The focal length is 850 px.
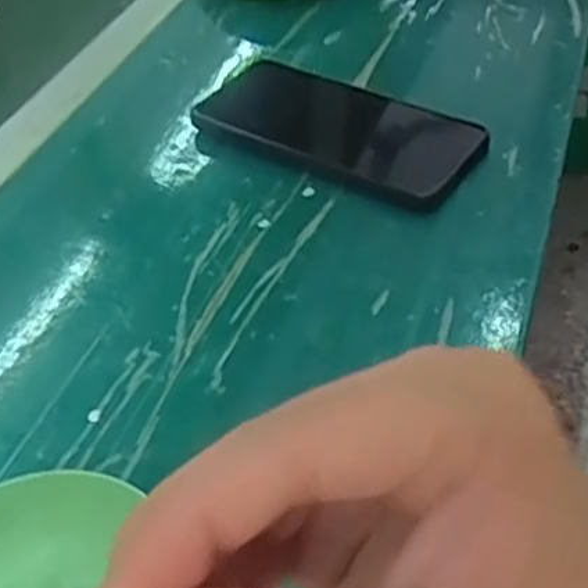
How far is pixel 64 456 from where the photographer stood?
35.2 centimetres

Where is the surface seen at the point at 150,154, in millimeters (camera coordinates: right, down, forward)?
(-85, -82, 502)

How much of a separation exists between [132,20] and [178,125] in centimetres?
19.0

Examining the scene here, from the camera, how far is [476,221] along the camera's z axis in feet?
1.434

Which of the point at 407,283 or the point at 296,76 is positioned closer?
the point at 407,283

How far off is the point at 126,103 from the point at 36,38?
6.70 inches

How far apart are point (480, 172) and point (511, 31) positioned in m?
0.171

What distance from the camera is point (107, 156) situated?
0.509 m

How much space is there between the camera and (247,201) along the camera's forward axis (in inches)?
18.17

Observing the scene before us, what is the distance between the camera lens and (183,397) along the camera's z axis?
365mm

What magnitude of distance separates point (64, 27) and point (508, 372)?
0.614 m

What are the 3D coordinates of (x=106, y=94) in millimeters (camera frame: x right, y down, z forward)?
(-125, -132, 567)

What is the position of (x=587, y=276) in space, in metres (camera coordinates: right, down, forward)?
(0.516, -0.030, 1.477)

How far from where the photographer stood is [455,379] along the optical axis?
0.155 metres

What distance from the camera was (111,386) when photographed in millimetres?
377

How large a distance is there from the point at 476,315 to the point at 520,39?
10.65 inches

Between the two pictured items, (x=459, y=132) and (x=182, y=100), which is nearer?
(x=459, y=132)

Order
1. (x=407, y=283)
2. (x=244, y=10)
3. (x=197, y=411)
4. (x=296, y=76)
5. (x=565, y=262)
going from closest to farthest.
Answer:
(x=197, y=411) → (x=407, y=283) → (x=296, y=76) → (x=244, y=10) → (x=565, y=262)

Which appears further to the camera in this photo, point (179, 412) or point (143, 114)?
point (143, 114)

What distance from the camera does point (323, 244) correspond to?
43.1 centimetres

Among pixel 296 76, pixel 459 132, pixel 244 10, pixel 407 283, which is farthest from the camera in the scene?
pixel 244 10

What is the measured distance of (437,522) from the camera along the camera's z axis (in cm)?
15.5

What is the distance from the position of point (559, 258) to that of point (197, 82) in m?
1.095
